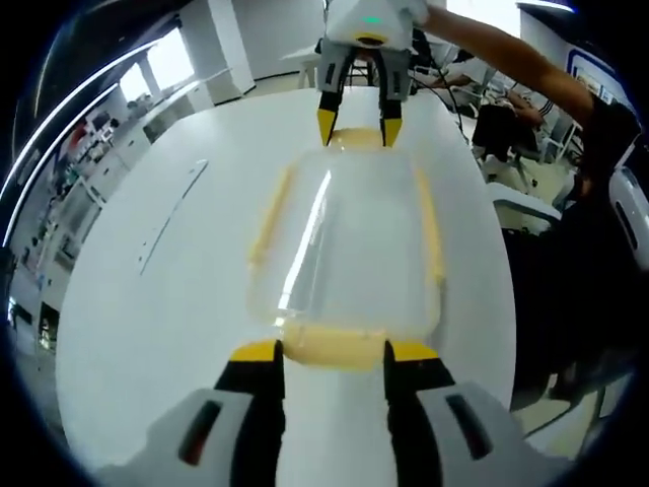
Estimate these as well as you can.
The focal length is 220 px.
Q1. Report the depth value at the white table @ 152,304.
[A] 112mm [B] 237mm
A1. [B]

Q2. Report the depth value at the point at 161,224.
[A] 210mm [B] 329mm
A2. [B]

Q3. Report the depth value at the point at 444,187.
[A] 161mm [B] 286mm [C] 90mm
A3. [B]

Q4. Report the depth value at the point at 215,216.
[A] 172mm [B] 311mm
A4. [B]

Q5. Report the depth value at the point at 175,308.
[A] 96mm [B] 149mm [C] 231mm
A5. [C]

